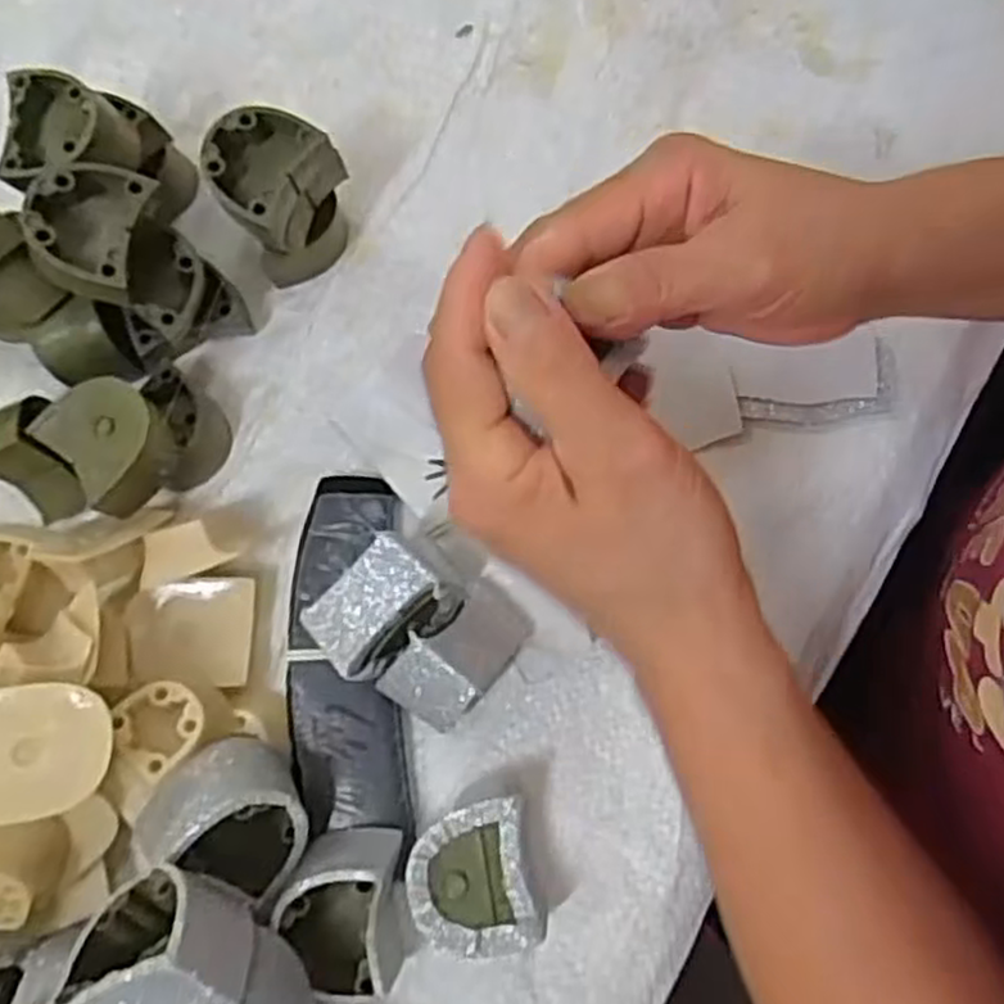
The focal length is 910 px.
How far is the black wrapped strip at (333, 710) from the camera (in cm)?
36.4
